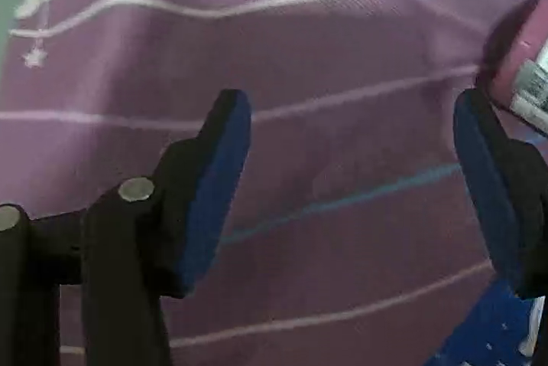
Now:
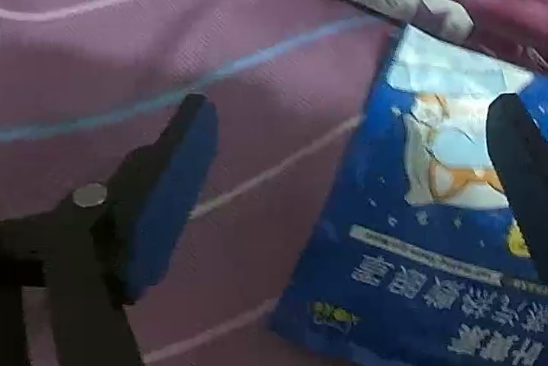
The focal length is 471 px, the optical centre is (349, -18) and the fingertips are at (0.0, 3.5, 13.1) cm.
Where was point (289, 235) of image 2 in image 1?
[406, 359]
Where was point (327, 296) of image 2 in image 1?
out of view
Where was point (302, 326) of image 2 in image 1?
out of view
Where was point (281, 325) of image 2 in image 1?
out of view
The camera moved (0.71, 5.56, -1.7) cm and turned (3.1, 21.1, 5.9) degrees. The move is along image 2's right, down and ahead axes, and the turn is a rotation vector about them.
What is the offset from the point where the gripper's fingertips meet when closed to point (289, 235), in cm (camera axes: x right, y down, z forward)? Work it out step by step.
In image 1: (406, 359)
Lens distortion: too large to triangulate
Estimated depth ~ 13.8 cm
Right of the camera ~ -2.0 cm
Down from the camera ~ 8.3 cm
Offset = (right, down, depth) - fingertips = (-2.0, 8.3, 13.8) - (0.0, 3.5, 13.1) = (-2.0, 4.8, 0.7) cm
Is that point where the fingertips would close? no
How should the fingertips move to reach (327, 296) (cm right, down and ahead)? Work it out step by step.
In image 1: out of view, so can't triangulate
Estimated depth ~ 12.1 cm
Right of the camera ~ -0.7 cm
Down from the camera ~ 9.6 cm
Offset = (right, down, depth) - fingertips = (-0.7, 9.6, 12.1) - (0.0, 3.5, 13.1) = (-0.7, 6.1, -1.0) cm
Is that point where the fingertips would close? no
